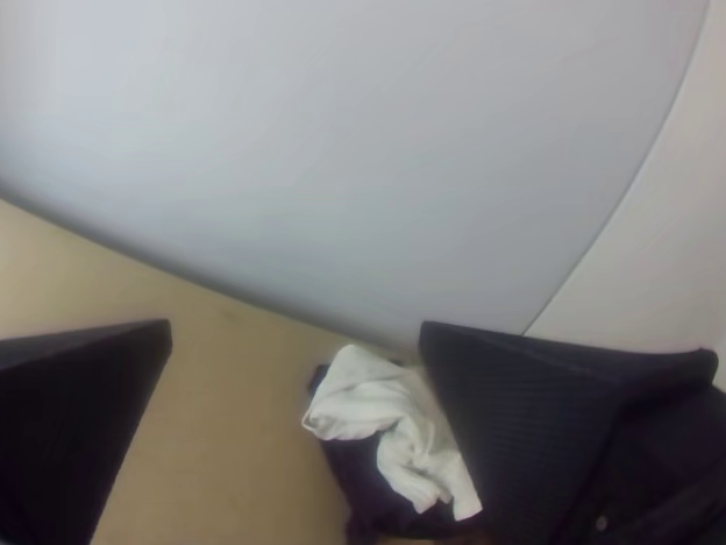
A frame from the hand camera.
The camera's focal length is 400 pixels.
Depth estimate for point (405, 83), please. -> 533 millimeters
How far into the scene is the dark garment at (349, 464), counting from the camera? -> 430 millimeters
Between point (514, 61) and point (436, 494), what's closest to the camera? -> point (436, 494)
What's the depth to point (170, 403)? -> 415 millimeters
